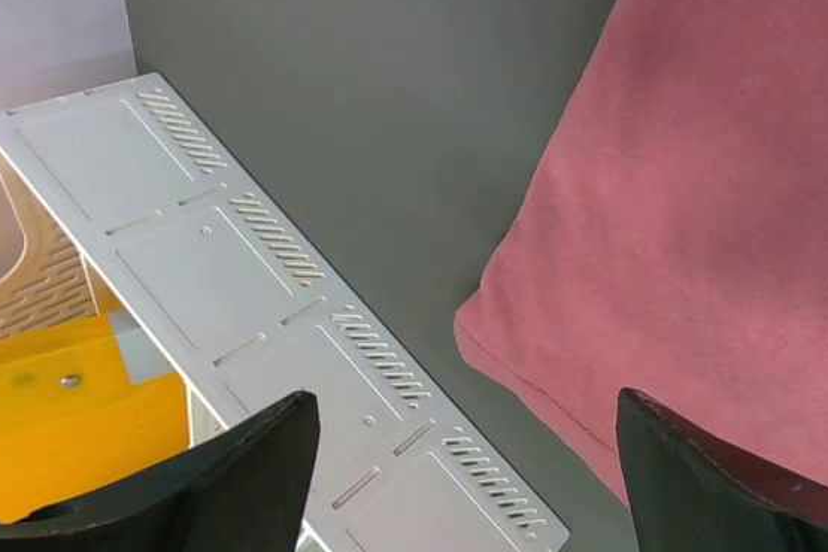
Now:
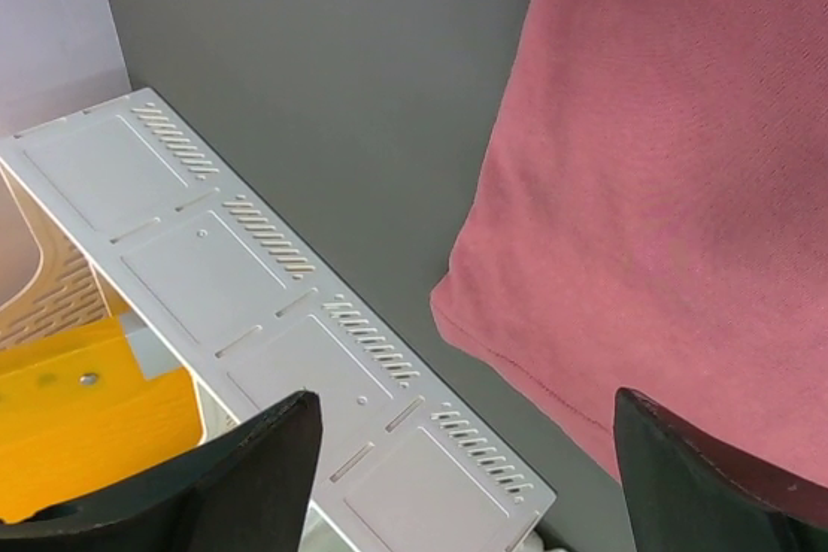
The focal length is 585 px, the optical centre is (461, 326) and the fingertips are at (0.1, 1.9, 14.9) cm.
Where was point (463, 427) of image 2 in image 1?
[474, 455]
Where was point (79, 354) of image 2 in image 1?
[63, 353]
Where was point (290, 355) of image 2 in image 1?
[293, 368]
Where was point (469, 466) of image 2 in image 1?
[479, 497]
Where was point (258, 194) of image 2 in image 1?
[268, 194]
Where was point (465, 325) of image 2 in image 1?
[492, 348]
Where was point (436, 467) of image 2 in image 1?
[444, 497]
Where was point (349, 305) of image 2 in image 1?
[359, 317]
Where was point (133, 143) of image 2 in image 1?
[136, 130]
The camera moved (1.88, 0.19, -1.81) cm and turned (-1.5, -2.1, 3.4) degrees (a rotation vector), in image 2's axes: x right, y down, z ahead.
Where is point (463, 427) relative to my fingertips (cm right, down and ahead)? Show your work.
In image 1: (474, 455)
Lens distortion: small
Corrected for the turn = (474, 455) rotated by (1.5, 2.1, -3.4) degrees = (502, 438)
Disparity in x = 502 − 463 = 39 px
Pixels from centre = 502 − 461 = 41 px
Depth = (focal length × move right − pixels from centre × move ahead) / disparity = (585 × 1.88 − 41 × (-1.81)) / 39 = (1099.8 − (-74.21)) / 39 = 1174.01 / 39 = 30.1 cm
Right of the camera = (x − centre x) × depth / focal length = (463 − 461) × 30.1 / 585 = 0.1 cm
Down from the camera = (y − centre y) × depth / focal length = (427 − 326) × 30.1 / 585 = 5.2 cm
Offset = (right, down, depth) − fingertips = (0.1, 5.2, 30.1) − (0.1, 1.9, 14.9) = (0.0, 3.3, 15.2) cm
Between the fingers? no
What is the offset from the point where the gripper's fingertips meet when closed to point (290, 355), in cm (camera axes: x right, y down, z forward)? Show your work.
In image 1: (293, 368)
Lens distortion: small
Corrected for the turn = (293, 368) rotated by (1.5, 2.1, -3.4) degrees = (319, 361)
Disparity in x = 319 − 290 = 29 px
Pixels from centre = 319 − 461 = -142 px
Depth = (focal length × move right − pixels from centre × move ahead) / disparity = (585 × 1.88 − (-142) × (-1.81)) / 29 = (1099.8 − 257.02) / 29 = 842.78 / 29 = 29.1 cm
Right of the camera = (x − centre x) × depth / focal length = (290 − 461) × 29.1 / 585 = -8.5 cm
Down from the camera = (y − centre y) × depth / focal length = (355 − 326) × 29.1 / 585 = 1.4 cm
Offset = (right, down, depth) − fingertips = (-8.5, 1.4, 29.1) − (0.1, 1.9, 14.9) = (-8.6, -0.5, 14.2) cm
Between the fingers? no
